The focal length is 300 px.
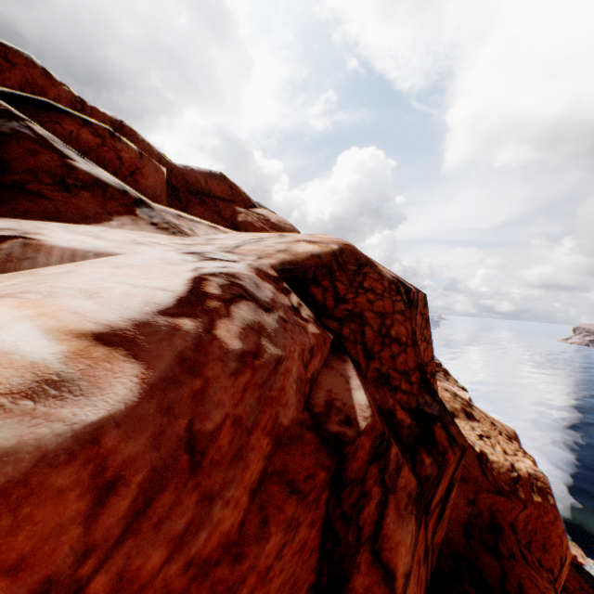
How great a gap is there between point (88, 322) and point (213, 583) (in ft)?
7.68

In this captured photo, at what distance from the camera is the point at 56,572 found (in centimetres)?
147

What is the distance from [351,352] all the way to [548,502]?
1139 cm

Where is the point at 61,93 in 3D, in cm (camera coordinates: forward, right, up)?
(1361, -1078, 934)

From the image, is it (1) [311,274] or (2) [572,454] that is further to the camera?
(2) [572,454]

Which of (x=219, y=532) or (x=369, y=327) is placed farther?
(x=369, y=327)

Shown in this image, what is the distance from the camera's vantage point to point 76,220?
7176mm

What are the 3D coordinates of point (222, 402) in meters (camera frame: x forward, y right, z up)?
(2.48, -0.62, -0.88)

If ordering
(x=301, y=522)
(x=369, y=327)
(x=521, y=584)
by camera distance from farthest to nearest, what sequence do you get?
(x=521, y=584)
(x=369, y=327)
(x=301, y=522)

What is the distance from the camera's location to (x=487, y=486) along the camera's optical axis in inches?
407

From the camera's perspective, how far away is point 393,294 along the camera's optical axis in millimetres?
7379

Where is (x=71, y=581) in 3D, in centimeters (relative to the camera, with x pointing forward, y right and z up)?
(152, -116, -146)

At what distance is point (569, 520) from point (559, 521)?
33.1m

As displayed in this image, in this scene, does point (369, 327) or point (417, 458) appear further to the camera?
point (369, 327)

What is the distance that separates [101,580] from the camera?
5.41 feet

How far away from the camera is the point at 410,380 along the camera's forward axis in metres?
6.15

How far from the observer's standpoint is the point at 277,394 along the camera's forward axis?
3402 mm

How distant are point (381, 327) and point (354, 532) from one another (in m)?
3.74

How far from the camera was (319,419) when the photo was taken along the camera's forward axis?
13.1 feet

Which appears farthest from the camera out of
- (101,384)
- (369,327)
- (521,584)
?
(521,584)

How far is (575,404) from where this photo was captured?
228 feet

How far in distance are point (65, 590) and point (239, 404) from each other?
1.47 metres

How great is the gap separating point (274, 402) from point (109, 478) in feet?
6.21
